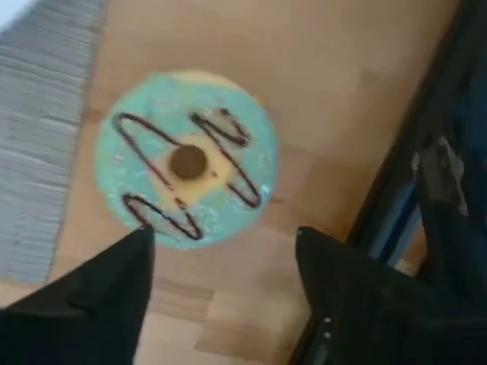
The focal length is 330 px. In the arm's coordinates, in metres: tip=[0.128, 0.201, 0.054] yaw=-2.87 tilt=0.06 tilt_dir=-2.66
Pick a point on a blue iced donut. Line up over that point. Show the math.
Blue iced donut: at (235, 181)
Going straight down, the gripper lands at: (211, 172)
Offset right in the picture ≈ 0.013 m
Offset up in the picture ≈ -0.006 m
Picture right, in the arm's axes = (cos(yaw), sin(yaw)) = (cos(-2.87), sin(-2.87)) = (-0.963, -0.268)
Picture up, in the arm's axes = (-sin(yaw), cos(yaw)) = (0.268, -0.963)
Move = offset right * picture right + offset up * picture up = 0.013 * (-0.963, -0.268) + (-0.006) * (0.268, -0.963) = (-0.014, 0.002) m
Goal = tip + move = (0.128, 0.201) + (-0.014, 0.002) = (0.114, 0.203) m
Length of the move = sqrt((-0.014)^2 + 0.002^2) = 0.014 m
Lined up before the move (within 0.02 m)? 0.014 < 0.02, so yes
